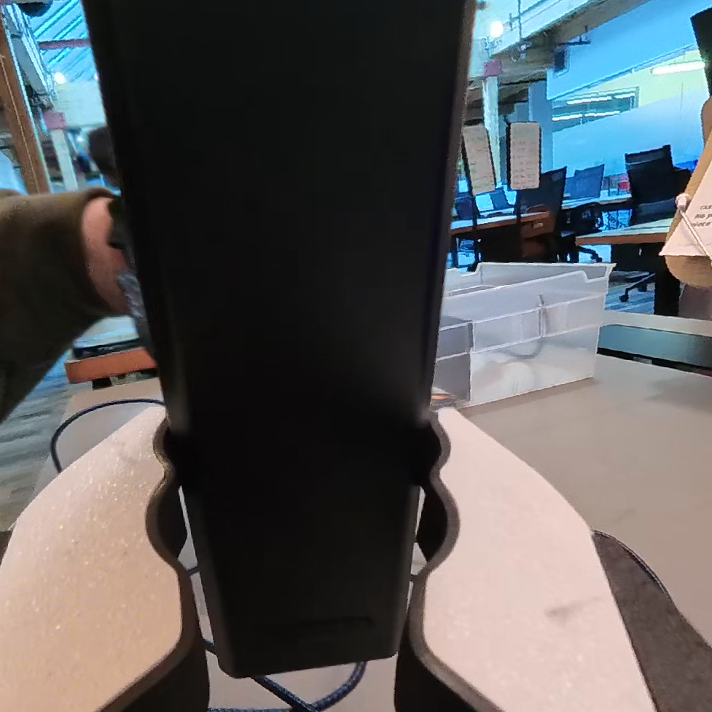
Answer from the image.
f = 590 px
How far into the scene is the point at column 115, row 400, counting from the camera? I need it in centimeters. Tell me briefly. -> About 74.9 cm from the camera.
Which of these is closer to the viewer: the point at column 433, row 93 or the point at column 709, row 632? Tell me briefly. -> Going with the point at column 433, row 93.
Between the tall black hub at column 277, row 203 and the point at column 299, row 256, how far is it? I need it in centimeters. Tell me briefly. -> Just about 0.8 cm.
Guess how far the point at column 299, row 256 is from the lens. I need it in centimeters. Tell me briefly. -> Looks like 9.4 cm.
